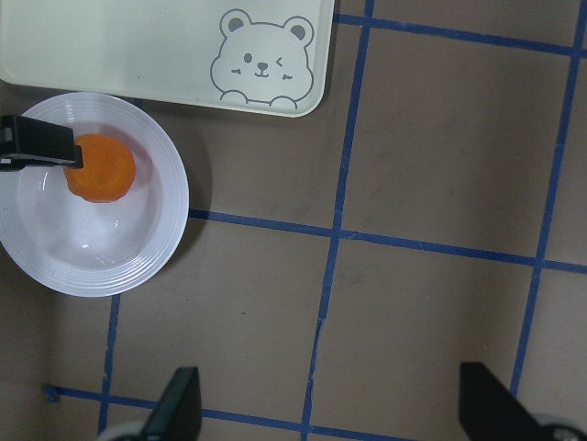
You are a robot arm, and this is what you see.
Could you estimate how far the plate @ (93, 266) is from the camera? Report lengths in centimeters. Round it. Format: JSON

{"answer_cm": 49}

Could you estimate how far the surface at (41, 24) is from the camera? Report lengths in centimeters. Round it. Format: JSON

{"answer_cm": 48}

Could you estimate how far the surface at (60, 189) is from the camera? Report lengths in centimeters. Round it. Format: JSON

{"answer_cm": 49}

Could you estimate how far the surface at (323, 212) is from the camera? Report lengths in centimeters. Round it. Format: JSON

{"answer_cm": 49}

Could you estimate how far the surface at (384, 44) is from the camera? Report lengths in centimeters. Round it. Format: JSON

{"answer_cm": 47}

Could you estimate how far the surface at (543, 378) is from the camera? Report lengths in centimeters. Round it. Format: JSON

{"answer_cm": 51}

